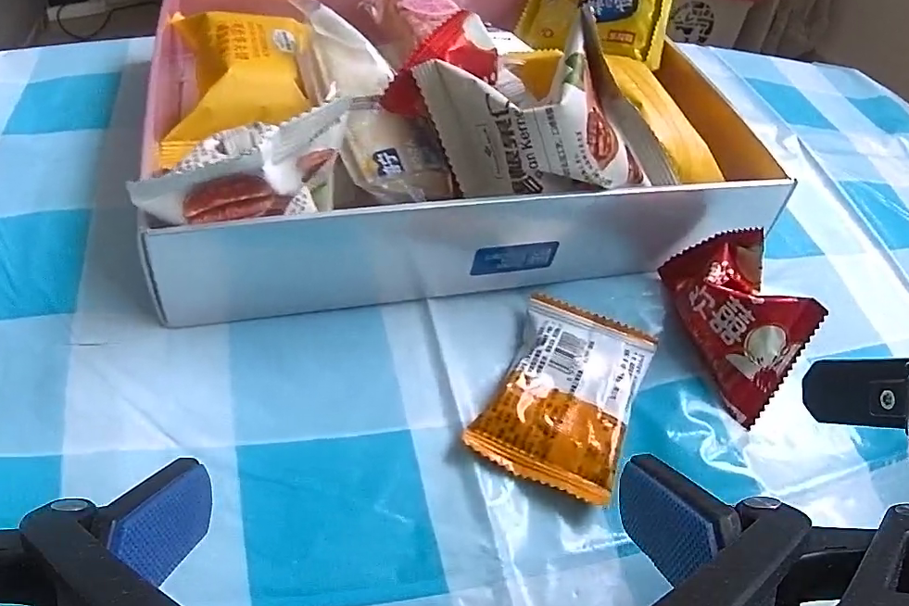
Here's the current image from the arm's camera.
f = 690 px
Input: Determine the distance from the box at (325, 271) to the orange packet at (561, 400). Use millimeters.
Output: 88 mm.
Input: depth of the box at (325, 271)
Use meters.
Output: 0.23 m.
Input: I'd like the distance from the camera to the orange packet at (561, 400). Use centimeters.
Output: 22 cm.
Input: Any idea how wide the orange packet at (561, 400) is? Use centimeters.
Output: 4 cm.
